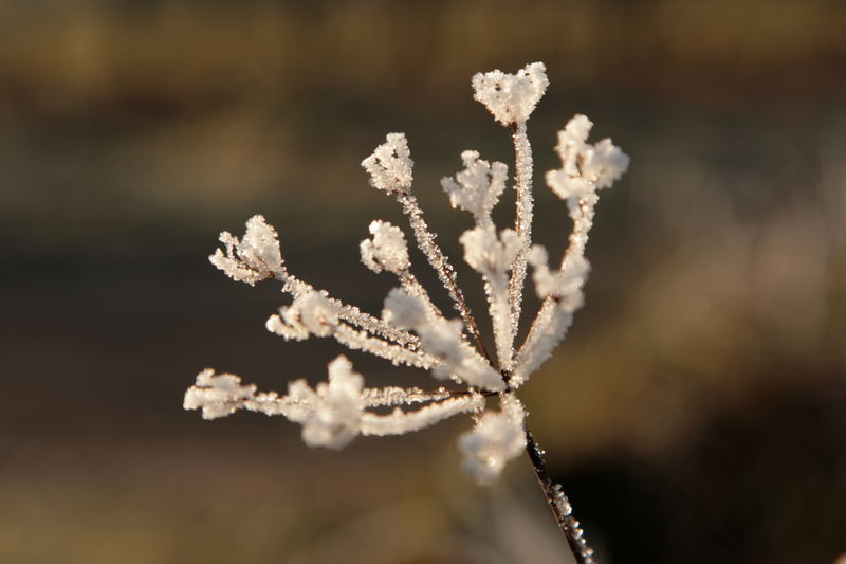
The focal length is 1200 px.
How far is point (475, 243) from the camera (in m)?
0.16
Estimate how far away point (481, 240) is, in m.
0.16
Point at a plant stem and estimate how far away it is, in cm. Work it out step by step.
Pixel: (558, 505)
Edge pixels: (526, 430), (587, 563)
Size in pixels = sqrt((587 - 526)^2 + (563 - 430)^2) = 146 px
Physical size: about 1.8 cm
Depth = focal length * physical size / size in pixels = 1200 * 1.8 / 146 = 14.8 cm
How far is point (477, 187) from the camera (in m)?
0.17
